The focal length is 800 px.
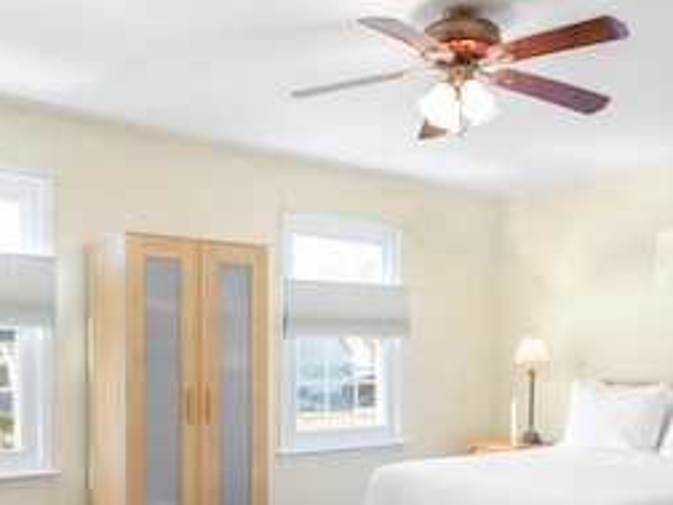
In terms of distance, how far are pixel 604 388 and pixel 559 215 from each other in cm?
141

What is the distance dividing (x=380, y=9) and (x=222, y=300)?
182cm

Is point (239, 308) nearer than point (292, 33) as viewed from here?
No

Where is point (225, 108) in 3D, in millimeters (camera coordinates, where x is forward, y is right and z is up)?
(4114, -555, 702)

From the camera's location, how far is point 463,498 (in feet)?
11.5

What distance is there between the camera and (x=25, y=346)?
4.03m

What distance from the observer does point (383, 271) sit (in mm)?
5593

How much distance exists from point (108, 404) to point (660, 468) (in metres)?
2.79

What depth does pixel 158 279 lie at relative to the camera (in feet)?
13.0

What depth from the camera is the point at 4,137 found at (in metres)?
4.05

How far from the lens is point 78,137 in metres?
4.29

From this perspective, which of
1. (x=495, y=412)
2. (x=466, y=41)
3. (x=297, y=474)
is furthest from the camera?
(x=495, y=412)

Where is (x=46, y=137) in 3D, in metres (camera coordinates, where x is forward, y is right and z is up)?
(4.18, -1.48, 0.57)

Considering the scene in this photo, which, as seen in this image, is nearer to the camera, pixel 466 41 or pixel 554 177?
pixel 466 41

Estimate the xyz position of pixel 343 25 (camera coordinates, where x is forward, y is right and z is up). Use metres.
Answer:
(3.12, 0.03, 0.83)

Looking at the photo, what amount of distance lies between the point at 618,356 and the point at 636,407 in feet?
2.26

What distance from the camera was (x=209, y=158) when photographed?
15.6 feet

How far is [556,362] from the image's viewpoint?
5.62m

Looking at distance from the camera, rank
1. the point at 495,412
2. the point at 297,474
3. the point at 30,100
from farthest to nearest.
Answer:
the point at 495,412 → the point at 297,474 → the point at 30,100

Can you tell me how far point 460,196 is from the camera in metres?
6.00

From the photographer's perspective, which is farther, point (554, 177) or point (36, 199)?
point (554, 177)

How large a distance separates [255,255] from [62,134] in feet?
3.81

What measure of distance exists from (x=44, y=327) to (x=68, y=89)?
1.16 metres
